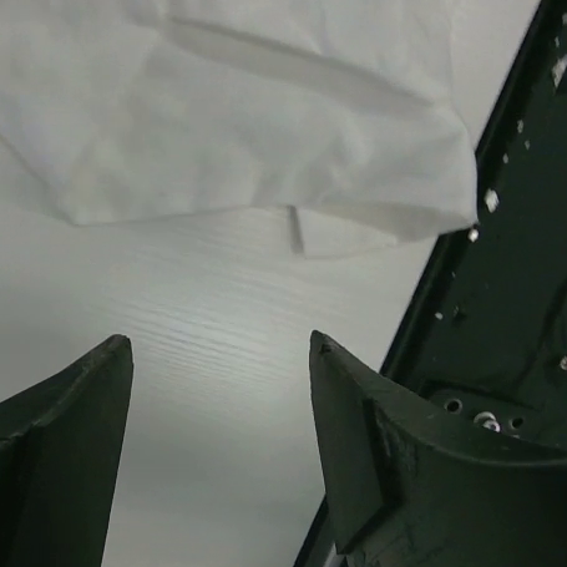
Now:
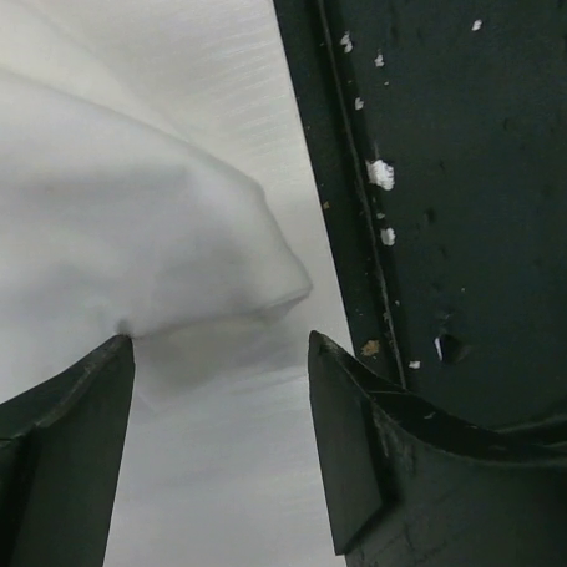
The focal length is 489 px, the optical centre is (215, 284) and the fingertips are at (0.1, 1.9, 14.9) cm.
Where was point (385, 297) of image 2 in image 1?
[449, 268]
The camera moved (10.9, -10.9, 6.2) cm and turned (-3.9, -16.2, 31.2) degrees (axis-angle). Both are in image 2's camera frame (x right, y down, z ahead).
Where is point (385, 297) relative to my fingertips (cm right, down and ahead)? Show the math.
In image 1: (449, 268)
Lens distortion: small
Without the rotation = (449, 268) rotated by (3.9, 16.2, -31.2) degrees = (584, 43)
Shift in y = 43 - 297 = -254 px
Pixels from centre = 43 - 284 = -241 px
Depth = (focal length × move down - pixels from centre × move ahead) / shift = (489 × (-10.9) - (-241) × 6.2) / (-254) = (-5330.1 - (-1494.2)) / (-254) = -3835.9 / (-254) = 15.1 cm
Right of the camera = (x - centre x) × depth / focal length = (385 - 215) × 15.1 / 489 = 5.2 cm
Down from the camera = (y - centre y) × depth / focal length = (297 - 284) × 15.1 / 489 = 0.4 cm
Offset = (right, down, depth) - fingertips = (5.2, 0.4, 15.1) - (0.1, 1.9, 14.9) = (5.1, -1.5, 0.2) cm
Between the fingers? no
